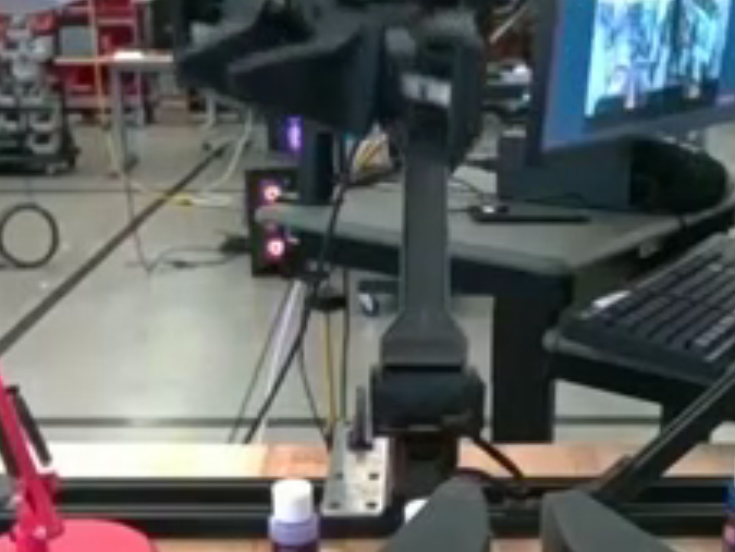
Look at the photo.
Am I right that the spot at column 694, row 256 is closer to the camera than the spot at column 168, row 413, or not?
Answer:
Yes
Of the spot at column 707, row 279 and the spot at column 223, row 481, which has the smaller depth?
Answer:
The spot at column 223, row 481
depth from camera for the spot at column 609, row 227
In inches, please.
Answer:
Approximately 46.6 in
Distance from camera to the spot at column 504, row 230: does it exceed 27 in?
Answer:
Yes
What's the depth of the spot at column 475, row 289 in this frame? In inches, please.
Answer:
Approximately 42.8 in
